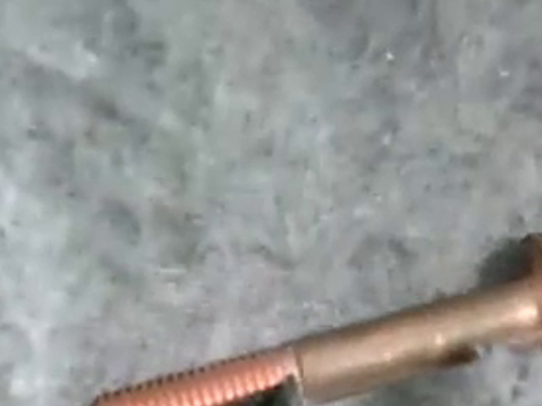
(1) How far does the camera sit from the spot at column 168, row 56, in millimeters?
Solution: Depth: 103 millimeters.
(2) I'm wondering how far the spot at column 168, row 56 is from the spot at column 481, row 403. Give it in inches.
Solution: Around 2.8 inches.
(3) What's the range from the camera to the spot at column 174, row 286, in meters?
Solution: Looks like 0.113 meters.
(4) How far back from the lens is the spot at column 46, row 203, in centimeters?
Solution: It's roughly 10.6 centimeters from the lens.
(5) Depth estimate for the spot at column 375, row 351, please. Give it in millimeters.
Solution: Approximately 120 millimeters.
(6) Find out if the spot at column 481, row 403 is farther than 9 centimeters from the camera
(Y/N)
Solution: Y.
